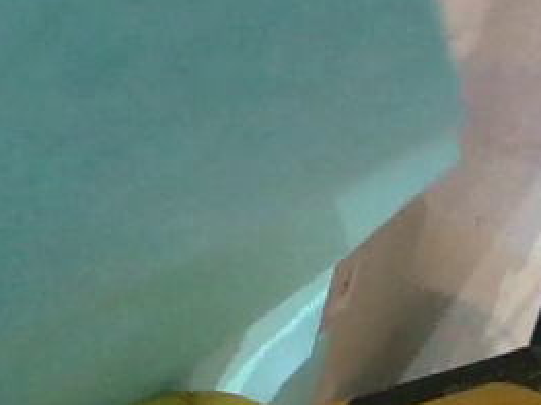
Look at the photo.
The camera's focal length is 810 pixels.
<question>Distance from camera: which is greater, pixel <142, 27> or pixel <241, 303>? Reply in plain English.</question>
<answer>Pixel <241, 303> is the farther one.</answer>
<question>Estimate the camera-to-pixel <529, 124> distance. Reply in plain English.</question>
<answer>Pixel <529, 124> sits about 16.7 cm away.</answer>
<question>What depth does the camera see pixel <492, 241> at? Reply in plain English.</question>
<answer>Roughly 17.7 cm from the viewpoint.</answer>
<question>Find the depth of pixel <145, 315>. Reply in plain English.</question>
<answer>I'd estimate 7.8 cm.</answer>
